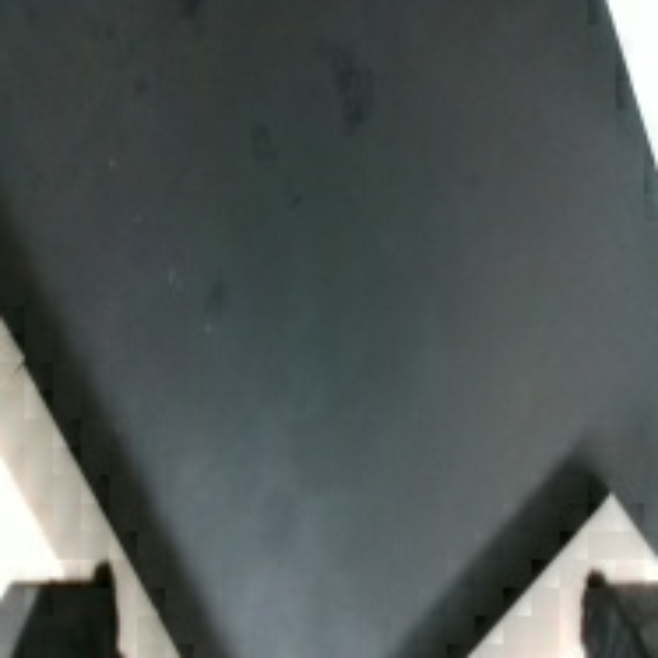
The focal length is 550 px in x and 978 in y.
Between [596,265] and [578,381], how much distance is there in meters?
0.024

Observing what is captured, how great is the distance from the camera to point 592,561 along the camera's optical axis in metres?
0.205

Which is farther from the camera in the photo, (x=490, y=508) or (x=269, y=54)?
(x=490, y=508)

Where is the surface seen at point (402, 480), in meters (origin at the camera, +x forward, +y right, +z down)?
(0.207, 0.027, 0.032)

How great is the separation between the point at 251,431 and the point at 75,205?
7.4 cm

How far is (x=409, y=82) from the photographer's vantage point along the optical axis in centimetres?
18.5

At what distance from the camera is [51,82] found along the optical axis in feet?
0.582

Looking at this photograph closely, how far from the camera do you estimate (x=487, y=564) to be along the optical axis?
21.5 centimetres

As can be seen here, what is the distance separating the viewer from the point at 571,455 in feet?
0.689

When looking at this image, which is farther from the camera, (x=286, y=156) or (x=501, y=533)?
(x=501, y=533)

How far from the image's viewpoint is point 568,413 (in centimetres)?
20.7

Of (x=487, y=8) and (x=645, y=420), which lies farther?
(x=645, y=420)

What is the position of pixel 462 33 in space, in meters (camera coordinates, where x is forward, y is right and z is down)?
(0.183, 0.044, -0.054)

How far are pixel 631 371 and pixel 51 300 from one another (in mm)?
206

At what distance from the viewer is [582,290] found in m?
0.200

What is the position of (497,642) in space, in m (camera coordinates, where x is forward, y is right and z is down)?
(0.214, 0.064, 0.067)

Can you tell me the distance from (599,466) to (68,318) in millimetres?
194

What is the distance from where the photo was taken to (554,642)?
7.89 inches

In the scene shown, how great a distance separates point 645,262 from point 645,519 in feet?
0.187

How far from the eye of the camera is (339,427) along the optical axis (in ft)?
0.664

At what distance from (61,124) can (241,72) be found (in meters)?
0.059
